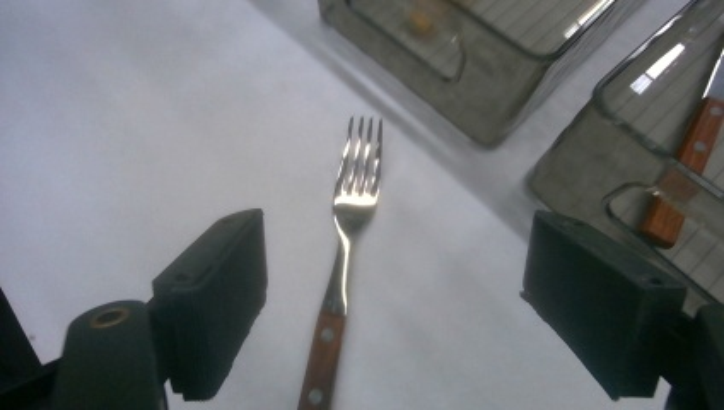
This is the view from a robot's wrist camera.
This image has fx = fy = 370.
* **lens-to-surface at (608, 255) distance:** 7.4 cm.
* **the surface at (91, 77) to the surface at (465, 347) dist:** 28.1 cm.
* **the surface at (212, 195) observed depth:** 21.0 cm.
